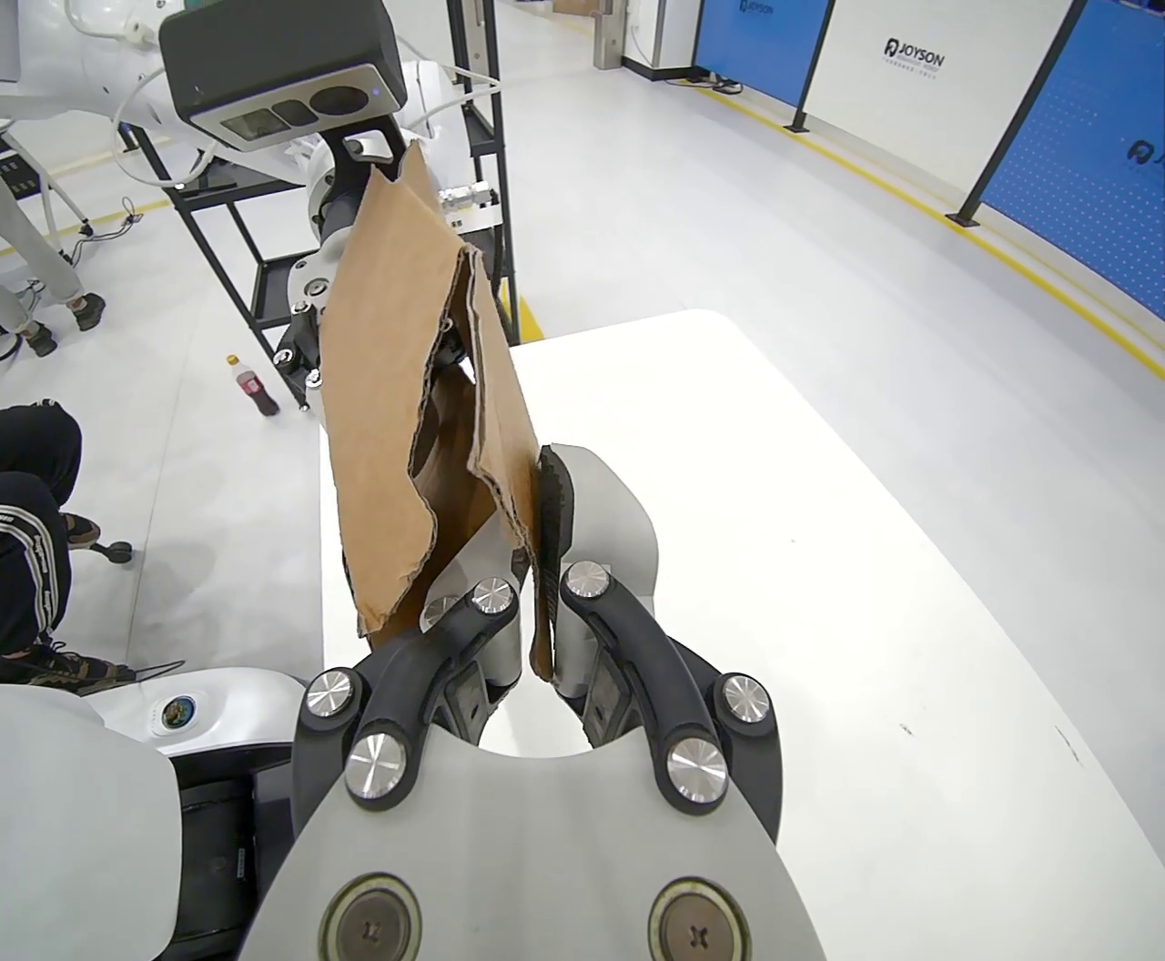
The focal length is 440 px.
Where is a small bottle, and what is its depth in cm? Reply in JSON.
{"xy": [244, 375], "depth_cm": 141.4}
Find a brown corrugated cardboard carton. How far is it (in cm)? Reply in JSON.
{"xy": [450, 475], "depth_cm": 11.9}
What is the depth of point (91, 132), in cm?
294.2
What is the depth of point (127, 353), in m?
1.791
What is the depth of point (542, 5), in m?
3.956
